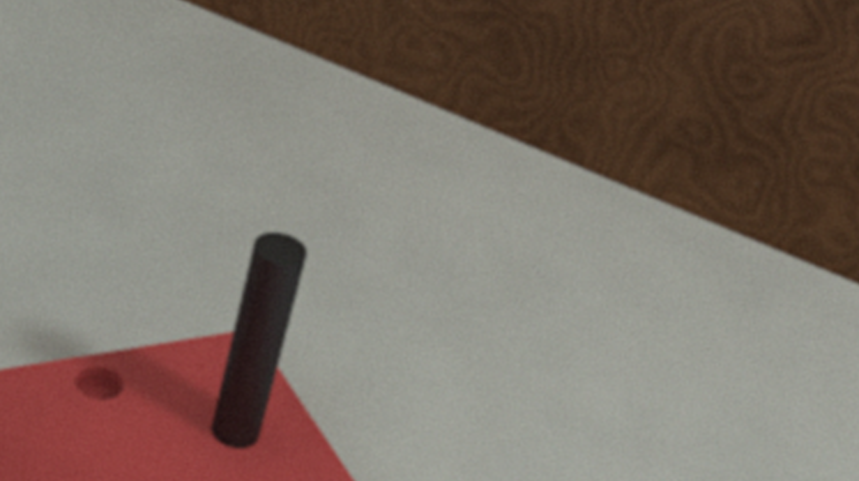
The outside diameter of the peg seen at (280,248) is 0.012 m.
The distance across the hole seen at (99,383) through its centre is 0.013 m.
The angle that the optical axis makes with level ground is 33°.
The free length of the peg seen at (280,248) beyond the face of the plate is 0.058 m.
